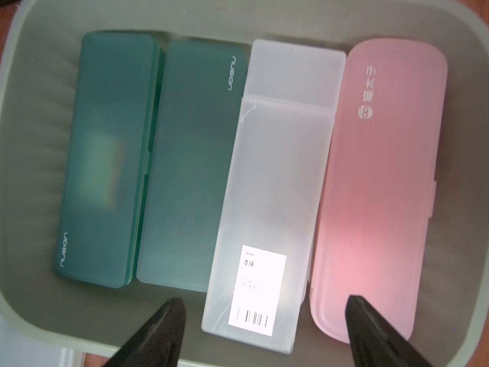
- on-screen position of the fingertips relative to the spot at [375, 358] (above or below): above
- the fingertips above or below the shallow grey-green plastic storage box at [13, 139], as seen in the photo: below
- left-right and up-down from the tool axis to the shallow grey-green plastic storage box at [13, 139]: 20.1 cm left and 4.6 cm up
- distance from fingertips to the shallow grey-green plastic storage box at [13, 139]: 23.0 cm
